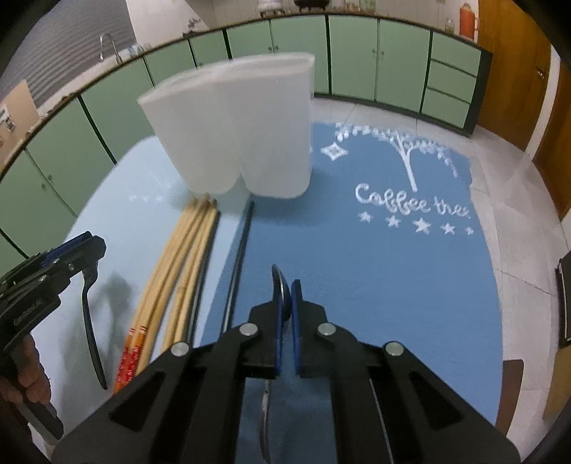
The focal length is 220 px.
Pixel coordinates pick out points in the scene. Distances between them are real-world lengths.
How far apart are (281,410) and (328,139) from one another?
0.941 feet

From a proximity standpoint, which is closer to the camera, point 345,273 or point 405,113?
point 345,273

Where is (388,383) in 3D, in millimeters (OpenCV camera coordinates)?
(34, 50, 54)

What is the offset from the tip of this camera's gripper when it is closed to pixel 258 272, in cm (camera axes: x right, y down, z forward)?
(-2.3, -0.7, 3.8)

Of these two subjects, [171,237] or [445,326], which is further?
[171,237]

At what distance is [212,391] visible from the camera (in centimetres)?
4.8

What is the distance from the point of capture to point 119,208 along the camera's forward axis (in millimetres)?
237

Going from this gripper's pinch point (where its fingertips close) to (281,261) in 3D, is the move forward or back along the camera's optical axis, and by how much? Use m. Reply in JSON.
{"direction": "forward", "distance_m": 0.041}

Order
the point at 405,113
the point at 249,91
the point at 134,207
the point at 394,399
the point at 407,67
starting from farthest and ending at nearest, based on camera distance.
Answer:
the point at 405,113 > the point at 407,67 > the point at 134,207 > the point at 249,91 > the point at 394,399

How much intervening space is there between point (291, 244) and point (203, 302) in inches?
3.33

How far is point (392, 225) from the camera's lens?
0.179m

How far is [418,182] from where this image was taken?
20.6cm

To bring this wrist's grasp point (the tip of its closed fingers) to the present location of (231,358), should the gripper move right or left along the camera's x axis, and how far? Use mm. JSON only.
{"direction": "left", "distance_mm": 19}

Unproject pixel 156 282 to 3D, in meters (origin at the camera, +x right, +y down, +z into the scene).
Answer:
(-0.114, 0.043, 0.164)

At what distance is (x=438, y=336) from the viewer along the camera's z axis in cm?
11.9

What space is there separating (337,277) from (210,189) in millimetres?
156

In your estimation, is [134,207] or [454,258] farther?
[134,207]

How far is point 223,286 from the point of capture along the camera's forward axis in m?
0.163

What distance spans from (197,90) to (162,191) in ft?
0.516

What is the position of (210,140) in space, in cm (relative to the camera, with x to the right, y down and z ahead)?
(-6.6, -8.1, 16.9)

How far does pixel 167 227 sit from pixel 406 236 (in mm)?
232

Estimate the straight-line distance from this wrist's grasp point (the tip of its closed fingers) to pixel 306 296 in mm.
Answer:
28

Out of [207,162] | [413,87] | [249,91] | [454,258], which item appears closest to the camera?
[249,91]

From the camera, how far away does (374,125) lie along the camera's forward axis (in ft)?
4.077

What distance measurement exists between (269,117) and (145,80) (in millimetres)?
1528

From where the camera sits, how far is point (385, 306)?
140mm

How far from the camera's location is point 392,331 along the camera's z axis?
0.129m
